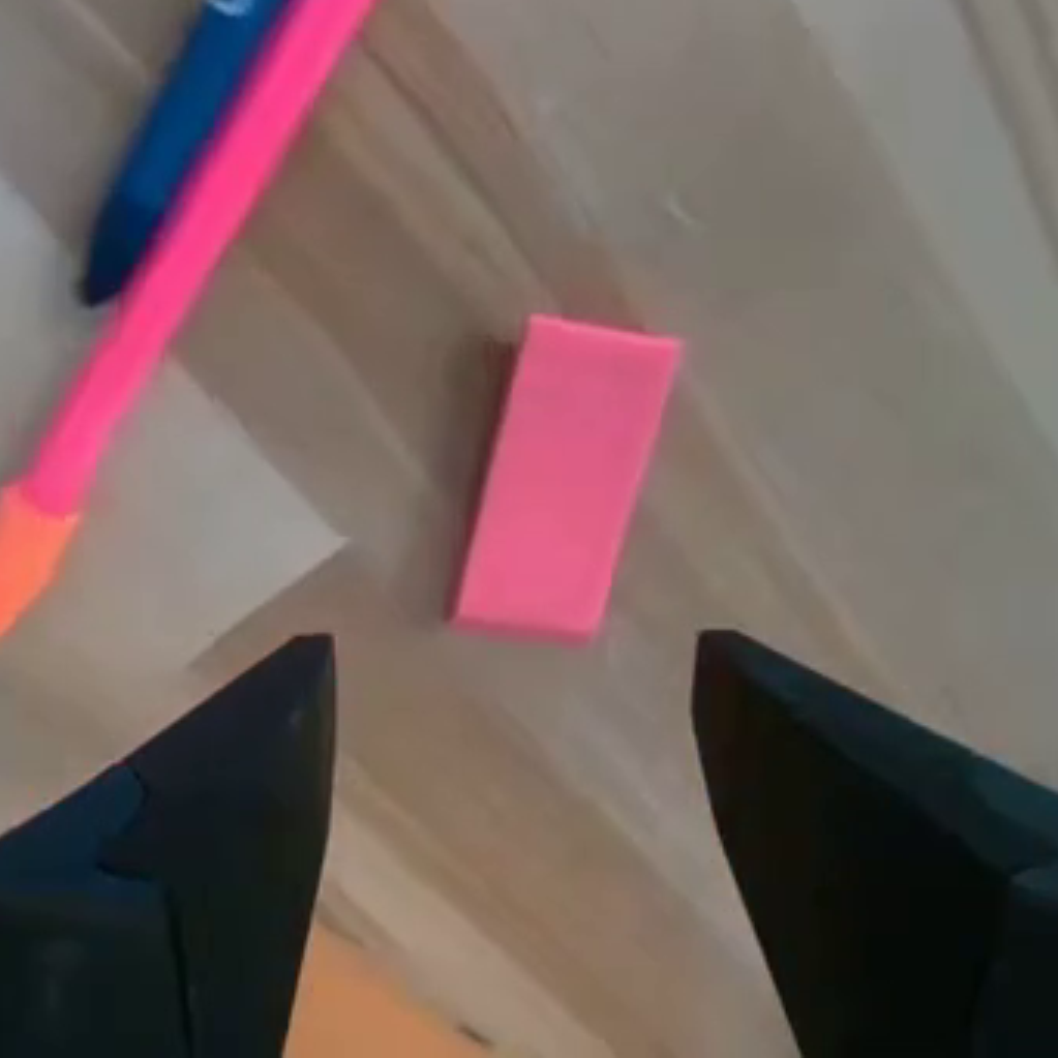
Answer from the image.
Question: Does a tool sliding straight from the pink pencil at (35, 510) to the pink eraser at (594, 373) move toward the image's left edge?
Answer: no

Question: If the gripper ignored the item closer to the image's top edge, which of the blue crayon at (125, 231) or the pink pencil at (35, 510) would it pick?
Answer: the pink pencil

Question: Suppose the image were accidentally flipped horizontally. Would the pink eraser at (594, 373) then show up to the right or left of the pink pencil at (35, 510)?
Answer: left

